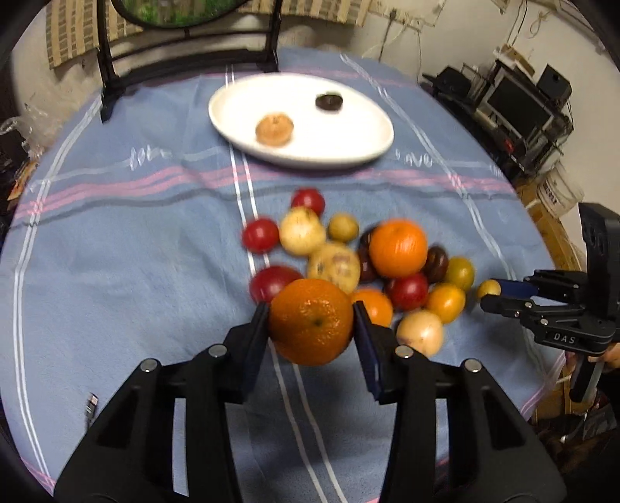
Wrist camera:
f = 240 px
Tell which is farther away: the point at [352, 67] or the point at [116, 161].
[A] the point at [352, 67]
[B] the point at [116, 161]
[A] the point at [352, 67]
what is distance between the point at [363, 128] and the point at [352, 67]
[A] 12.0 in
[B] 52.9 in
[C] 25.2 in
[D] 5.7 in
[A] 12.0 in
Could you tell me how far apart the point at [111, 280] and the point at [334, 94] really are?
[A] 9.1 in
[B] 15.1 in
[B] 15.1 in
the depth at the point at [363, 128]?
[A] 23.0 in
[B] 12.6 in
[B] 12.6 in
Now determine: the point at [334, 94] or the point at [111, 280], which is farther from the camera?
[A] the point at [334, 94]
[B] the point at [111, 280]
[A] the point at [334, 94]
From the viewpoint of this shot, is the point at [207, 232] under 20 in away?
[A] No
[B] Yes
[B] Yes
